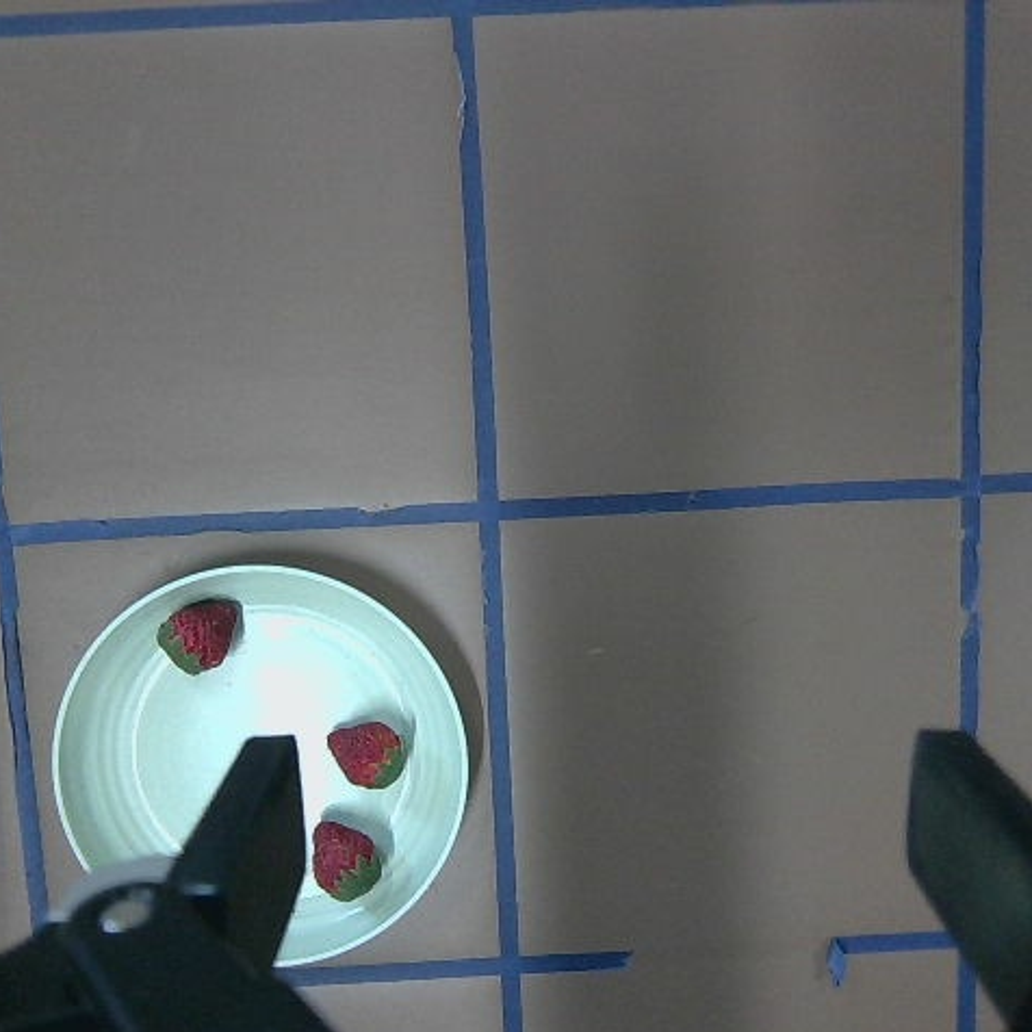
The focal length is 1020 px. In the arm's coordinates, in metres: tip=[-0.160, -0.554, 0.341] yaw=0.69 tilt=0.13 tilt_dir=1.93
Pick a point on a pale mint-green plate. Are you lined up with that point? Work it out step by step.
Pale mint-green plate: at (150, 736)
Where the gripper would land: (542, 536)
Offset right in the picture ~ -0.195 m
Offset up in the picture ~ -0.097 m
Picture right, in the arm's axes = (cos(yaw), sin(yaw)) = (cos(0.69), sin(0.69)) = (0.771, 0.637)
Picture up, in the arm's axes = (-sin(yaw), cos(yaw)) = (-0.637, 0.771)
Move = offset right * picture right + offset up * picture up = -0.195 * (0.771, 0.637) + (-0.097) * (-0.637, 0.771) = (-0.089, -0.199) m
Goal = tip + move = (-0.160, -0.554) + (-0.089, -0.199) = (-0.249, -0.753) m
Distance to move = sqrt((-0.089)**2 + (-0.199)**2) = 0.218 m
Lined up (within 0.02 m)? 0.218 >= 0.02, so no
